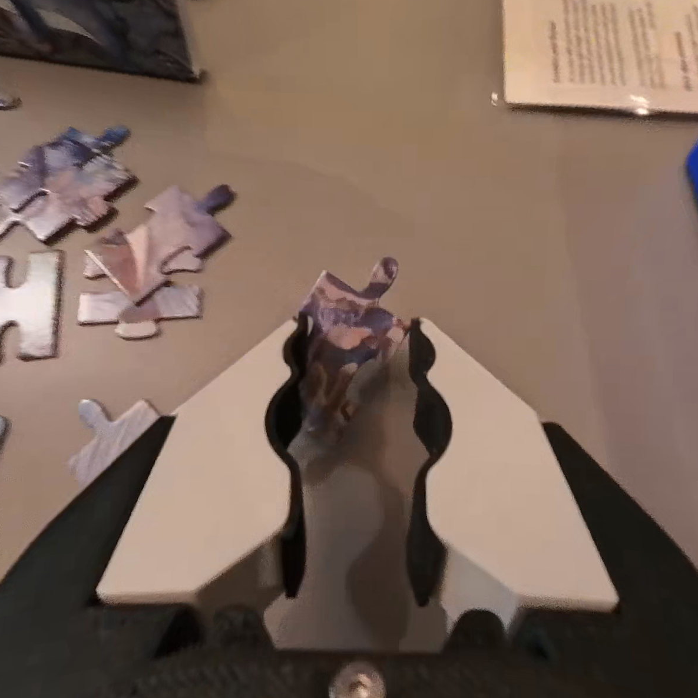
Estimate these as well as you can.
> Using depth, how far is the spot at pixel (119, 321) from the spot at pixel (366, 592)?
Approximately 13.4 cm
> Less than 9 cm from the camera: is that where the spot at pixel (251, 297) is? (yes/no)
No
> please estimate depth for the spot at pixel (536, 200)
Approximately 20.1 cm
> What's the distance to the spot at pixel (50, 210) from the camera position?
Approximately 20.3 cm
> Judging by depth only, is the spot at pixel (105, 495) nearer to the viewer than the spot at pixel (678, 638)? (yes/no)
No
> Tell me the distance from the camera to the spot at pixel (366, 592).
Approximately 15.0 cm
> Determine whether the spot at pixel (119, 321) is positioned at a distance of less than 31 cm from the camera. (yes/no)
Yes
> Not the pixel distance, the real one: how far is the spot at pixel (105, 495) from the spot at pixel (251, 297)?
Approximately 12.0 cm
